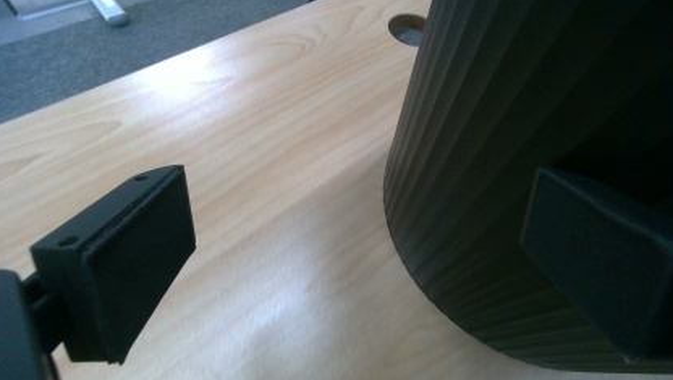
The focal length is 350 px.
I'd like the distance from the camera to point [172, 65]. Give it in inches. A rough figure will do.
about 11 in
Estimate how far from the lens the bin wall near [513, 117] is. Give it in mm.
about 89 mm
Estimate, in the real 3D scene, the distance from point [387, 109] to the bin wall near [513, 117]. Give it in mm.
about 189 mm
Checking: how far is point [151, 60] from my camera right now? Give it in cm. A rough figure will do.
about 114 cm
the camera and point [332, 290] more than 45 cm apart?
no
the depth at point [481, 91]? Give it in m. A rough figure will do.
about 0.09 m
